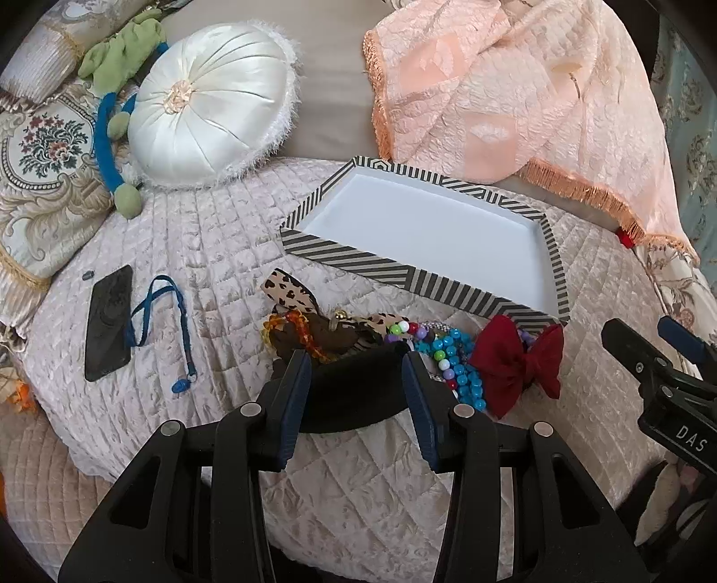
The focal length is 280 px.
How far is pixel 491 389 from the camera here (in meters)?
0.188

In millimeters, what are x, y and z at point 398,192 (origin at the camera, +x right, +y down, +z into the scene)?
(68, -159, 410)

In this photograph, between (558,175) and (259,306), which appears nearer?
(259,306)

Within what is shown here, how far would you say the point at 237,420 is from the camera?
70 mm

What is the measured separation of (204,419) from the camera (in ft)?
0.613

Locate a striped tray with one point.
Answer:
(448, 276)

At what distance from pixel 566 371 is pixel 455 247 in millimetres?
204

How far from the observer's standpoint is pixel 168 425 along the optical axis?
6.4cm

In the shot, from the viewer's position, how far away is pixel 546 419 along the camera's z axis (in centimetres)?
18.8

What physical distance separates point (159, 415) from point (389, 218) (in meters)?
0.355

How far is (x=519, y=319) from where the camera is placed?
0.243 m

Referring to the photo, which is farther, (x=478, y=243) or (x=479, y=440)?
(x=478, y=243)

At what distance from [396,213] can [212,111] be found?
1.175ft

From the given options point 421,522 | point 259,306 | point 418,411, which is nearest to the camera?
point 418,411

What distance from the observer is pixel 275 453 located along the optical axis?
0.065 metres

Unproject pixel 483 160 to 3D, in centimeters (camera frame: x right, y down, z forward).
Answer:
(24.0, -25.0, 43.3)

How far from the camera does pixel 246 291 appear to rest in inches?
10.94

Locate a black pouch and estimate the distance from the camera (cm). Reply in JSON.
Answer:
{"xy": [359, 395], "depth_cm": 17.0}

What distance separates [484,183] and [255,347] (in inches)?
19.37
